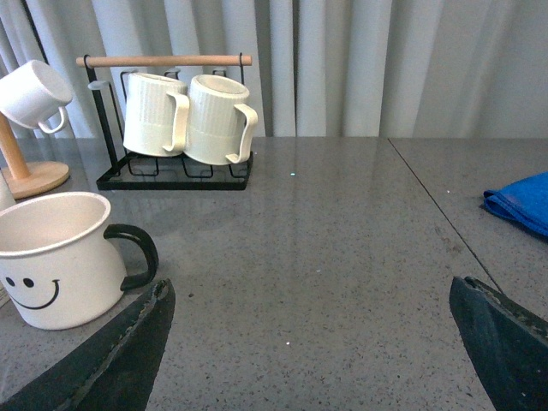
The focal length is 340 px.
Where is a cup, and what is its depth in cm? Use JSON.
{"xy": [60, 258], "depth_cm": 25.0}
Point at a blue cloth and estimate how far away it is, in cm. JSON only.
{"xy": [521, 205], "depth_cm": 40.6}
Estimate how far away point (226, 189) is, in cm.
50.3
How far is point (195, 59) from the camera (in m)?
0.469
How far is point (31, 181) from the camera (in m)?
0.521
